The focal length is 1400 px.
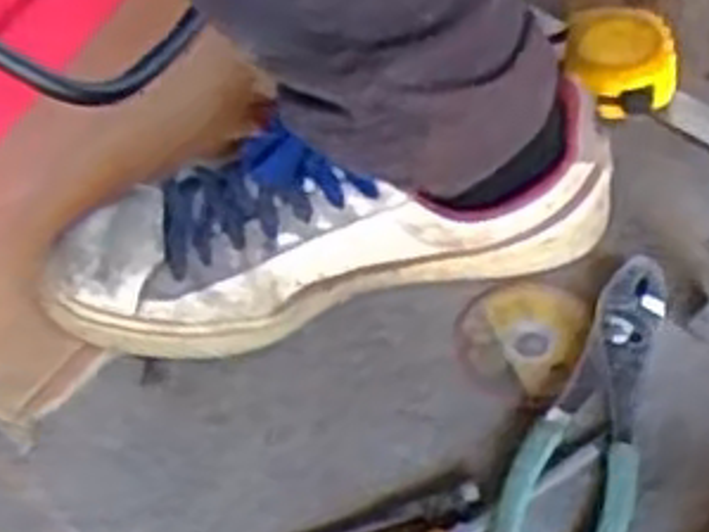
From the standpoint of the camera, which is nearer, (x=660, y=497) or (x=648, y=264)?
(x=660, y=497)

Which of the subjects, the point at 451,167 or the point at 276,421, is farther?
the point at 276,421

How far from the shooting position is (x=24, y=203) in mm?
809

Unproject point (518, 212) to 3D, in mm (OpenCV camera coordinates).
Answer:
(76, -25, 657)

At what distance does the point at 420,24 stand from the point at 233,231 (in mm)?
136

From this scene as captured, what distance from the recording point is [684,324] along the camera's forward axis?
67.9cm

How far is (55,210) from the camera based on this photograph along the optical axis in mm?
789

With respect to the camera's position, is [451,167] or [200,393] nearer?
[451,167]

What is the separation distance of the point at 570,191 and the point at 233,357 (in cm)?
18.5

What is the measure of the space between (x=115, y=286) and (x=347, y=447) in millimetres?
135

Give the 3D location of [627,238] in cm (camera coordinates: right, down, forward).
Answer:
(14.0, -1.4, 72.7)

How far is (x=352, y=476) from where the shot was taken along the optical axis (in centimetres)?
64.8

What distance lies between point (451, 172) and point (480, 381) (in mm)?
115

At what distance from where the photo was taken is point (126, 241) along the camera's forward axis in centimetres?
68.0

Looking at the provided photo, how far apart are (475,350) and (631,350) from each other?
0.242 feet

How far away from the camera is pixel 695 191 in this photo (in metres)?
0.741

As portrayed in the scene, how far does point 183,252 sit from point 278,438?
0.100 m

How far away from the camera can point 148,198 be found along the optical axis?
70.1cm

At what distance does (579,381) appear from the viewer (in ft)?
2.153

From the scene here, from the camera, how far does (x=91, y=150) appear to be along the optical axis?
80.7cm

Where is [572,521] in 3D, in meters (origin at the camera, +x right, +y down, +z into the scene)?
(0.096, 0.112, 0.615)
